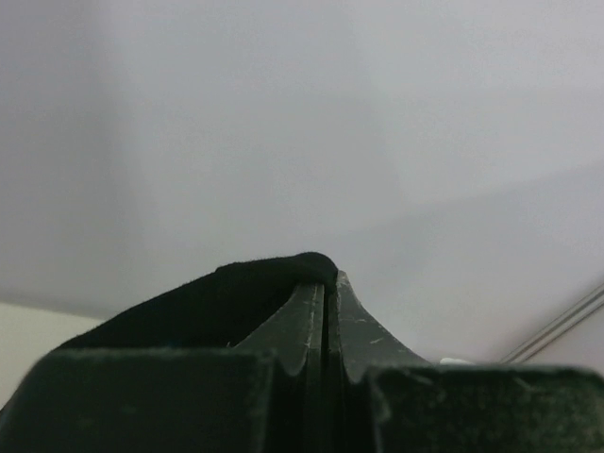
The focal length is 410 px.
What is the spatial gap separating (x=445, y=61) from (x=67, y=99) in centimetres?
45.0

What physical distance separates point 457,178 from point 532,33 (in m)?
0.219

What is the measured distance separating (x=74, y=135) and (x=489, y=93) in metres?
0.531

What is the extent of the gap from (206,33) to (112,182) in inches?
9.20

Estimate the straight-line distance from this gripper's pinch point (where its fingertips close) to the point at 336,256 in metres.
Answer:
0.551

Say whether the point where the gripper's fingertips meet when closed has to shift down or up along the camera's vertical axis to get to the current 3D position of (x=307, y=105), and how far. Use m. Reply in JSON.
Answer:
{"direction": "up", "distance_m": 0.172}

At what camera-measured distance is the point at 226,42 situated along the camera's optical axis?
1.495 feet

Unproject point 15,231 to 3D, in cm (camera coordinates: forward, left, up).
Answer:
(57.8, 39.3, -0.7)

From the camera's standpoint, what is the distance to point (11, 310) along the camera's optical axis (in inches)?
25.57

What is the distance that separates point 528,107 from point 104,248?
64.6 centimetres

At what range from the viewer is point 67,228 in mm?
587

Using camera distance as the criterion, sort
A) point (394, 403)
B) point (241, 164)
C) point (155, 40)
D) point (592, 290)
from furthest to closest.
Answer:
point (592, 290)
point (241, 164)
point (155, 40)
point (394, 403)

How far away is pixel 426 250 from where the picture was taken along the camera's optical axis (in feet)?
2.356

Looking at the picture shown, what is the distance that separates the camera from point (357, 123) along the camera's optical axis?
539 millimetres

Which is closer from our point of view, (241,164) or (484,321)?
(241,164)

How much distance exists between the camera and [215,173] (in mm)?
561

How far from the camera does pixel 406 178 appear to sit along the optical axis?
2.001ft

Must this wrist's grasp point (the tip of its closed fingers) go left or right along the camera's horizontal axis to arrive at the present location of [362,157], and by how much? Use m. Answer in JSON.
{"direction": "right", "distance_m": 0.078}

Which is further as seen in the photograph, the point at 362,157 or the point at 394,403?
the point at 362,157

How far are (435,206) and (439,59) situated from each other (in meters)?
0.240

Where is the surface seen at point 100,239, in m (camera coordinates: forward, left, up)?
(0.606, 0.291, -0.019)

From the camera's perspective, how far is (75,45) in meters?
0.439

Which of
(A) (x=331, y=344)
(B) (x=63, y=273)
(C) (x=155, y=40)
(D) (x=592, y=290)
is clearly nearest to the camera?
(A) (x=331, y=344)

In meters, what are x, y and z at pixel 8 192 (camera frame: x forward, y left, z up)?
(0.539, 0.374, 0.043)

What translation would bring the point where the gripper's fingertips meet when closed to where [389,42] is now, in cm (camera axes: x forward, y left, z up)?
(32.7, -9.5, 23.7)

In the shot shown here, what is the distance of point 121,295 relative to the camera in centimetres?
68.4

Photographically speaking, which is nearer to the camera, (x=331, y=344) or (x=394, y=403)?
(x=394, y=403)
